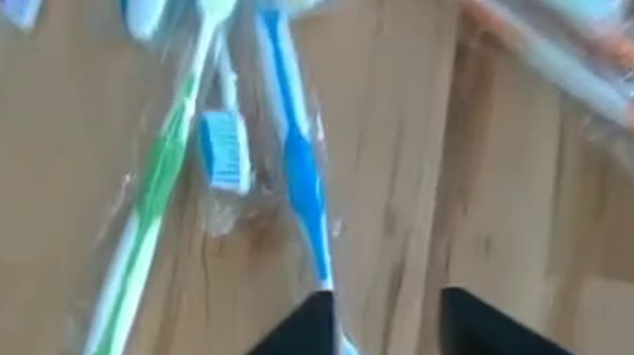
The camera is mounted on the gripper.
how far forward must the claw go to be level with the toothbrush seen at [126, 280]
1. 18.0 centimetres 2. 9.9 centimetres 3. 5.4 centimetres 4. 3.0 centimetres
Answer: 2. 9.9 centimetres
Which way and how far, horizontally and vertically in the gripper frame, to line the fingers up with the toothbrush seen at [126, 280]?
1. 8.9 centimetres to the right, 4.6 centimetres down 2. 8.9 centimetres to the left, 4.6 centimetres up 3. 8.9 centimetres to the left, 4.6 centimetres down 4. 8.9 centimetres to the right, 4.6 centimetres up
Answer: 3. 8.9 centimetres to the left, 4.6 centimetres down
